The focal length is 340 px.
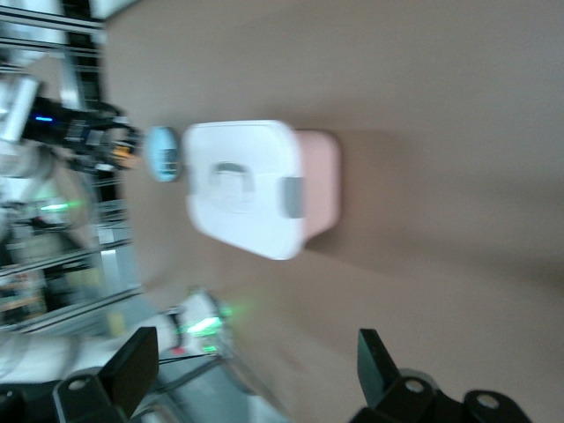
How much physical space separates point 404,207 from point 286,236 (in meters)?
0.201

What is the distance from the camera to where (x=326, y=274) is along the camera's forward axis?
0.722 meters

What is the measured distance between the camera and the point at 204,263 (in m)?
1.110

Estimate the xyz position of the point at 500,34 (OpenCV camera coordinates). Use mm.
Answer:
(271, -224, 424)

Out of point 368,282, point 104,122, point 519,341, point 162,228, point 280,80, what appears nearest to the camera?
point 519,341

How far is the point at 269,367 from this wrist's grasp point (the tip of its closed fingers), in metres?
0.874

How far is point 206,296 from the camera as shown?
1.140 metres

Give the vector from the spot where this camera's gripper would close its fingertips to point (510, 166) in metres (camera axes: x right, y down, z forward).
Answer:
(0.308, -0.121, 0.280)

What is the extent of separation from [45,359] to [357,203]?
81.0 cm

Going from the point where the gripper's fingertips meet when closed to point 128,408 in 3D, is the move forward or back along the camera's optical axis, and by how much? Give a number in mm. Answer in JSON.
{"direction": "back", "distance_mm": 44}

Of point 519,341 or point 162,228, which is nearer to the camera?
point 519,341

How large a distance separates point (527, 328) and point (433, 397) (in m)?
0.479

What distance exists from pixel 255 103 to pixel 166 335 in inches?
29.59

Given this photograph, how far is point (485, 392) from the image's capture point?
100mm

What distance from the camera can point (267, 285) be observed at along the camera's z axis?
0.884m

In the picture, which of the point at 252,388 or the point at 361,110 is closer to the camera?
the point at 361,110

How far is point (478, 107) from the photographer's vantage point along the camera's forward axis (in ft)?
1.500

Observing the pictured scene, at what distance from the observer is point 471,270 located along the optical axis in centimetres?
50.6

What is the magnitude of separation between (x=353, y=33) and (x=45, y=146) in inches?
21.04

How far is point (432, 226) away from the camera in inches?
21.08

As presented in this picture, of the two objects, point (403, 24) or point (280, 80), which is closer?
point (403, 24)

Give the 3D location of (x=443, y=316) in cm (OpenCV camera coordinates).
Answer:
(25.9, 16.9, 55.1)

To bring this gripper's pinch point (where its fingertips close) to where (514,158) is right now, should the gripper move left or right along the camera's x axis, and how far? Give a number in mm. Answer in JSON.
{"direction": "right", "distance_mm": 310}

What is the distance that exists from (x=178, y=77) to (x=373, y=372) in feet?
3.421

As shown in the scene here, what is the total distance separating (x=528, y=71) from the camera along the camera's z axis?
0.412m

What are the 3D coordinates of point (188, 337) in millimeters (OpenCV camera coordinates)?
(-306, 396, 1082)

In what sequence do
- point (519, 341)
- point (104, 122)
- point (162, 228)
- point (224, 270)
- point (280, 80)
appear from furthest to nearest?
1. point (162, 228)
2. point (224, 270)
3. point (280, 80)
4. point (104, 122)
5. point (519, 341)
